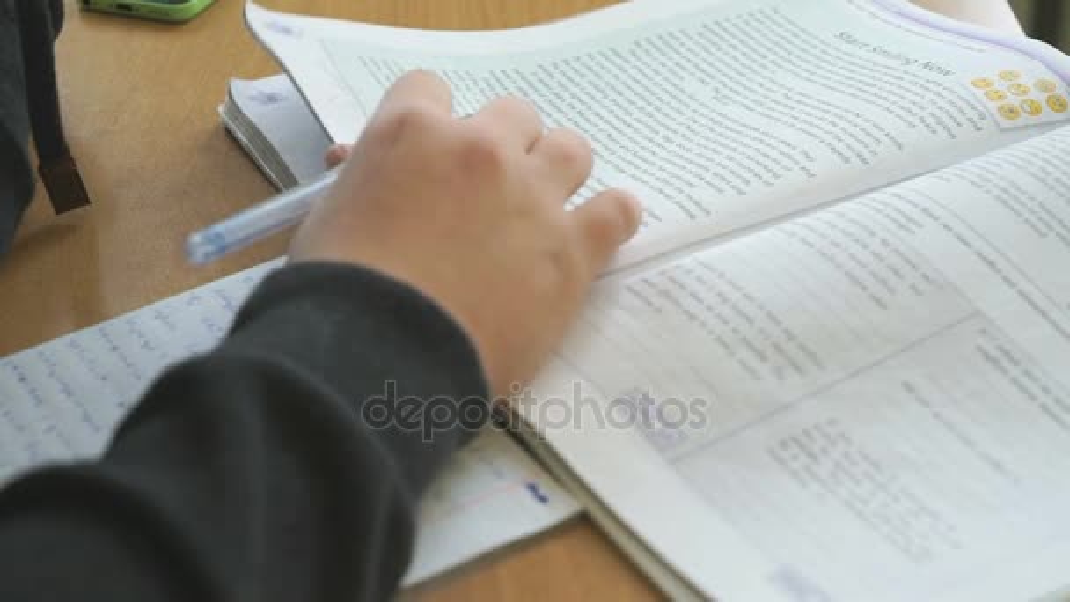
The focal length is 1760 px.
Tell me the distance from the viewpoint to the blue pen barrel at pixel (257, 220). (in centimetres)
57.3 centimetres
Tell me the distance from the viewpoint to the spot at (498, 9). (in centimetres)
77.3 centimetres
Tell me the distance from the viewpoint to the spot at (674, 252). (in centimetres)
58.2 centimetres
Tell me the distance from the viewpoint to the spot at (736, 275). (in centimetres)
55.8 centimetres
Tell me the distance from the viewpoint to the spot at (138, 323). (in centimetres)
57.9 centimetres
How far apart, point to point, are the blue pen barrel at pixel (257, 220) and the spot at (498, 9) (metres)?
0.236 metres
